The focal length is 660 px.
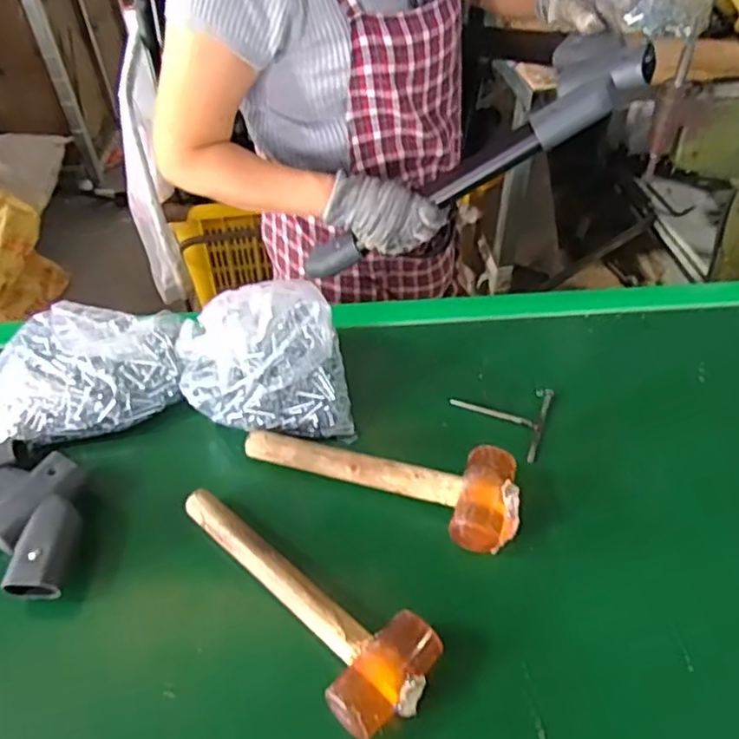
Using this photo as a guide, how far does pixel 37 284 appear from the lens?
6.863 ft

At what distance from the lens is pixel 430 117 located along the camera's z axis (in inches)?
34.29

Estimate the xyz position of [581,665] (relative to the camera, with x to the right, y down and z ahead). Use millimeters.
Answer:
(178, 248, 553)

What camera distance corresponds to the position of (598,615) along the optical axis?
58.4cm

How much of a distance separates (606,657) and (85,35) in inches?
106.60

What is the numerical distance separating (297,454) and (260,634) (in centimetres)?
17.8

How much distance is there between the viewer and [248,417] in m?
0.698

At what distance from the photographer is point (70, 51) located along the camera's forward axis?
2.308m

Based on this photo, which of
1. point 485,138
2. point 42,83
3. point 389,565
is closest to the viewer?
point 389,565

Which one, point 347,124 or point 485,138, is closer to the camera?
point 347,124

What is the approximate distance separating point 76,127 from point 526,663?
240.2cm

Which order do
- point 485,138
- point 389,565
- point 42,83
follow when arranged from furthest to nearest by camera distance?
point 42,83 > point 485,138 > point 389,565

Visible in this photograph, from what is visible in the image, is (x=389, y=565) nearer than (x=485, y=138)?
Yes

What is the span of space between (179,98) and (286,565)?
52.1 centimetres

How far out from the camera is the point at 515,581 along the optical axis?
0.604 meters

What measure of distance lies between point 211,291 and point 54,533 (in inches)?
42.46

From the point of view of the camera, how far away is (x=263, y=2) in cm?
68.8

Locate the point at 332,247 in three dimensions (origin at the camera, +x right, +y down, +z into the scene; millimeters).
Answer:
(-48, -159, 861)

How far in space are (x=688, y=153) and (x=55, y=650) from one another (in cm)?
110.2

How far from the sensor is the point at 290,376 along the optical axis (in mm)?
694

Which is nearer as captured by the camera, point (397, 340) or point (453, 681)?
point (453, 681)

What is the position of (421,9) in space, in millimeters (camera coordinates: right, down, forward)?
(62, -427, 782)

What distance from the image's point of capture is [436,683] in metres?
0.552
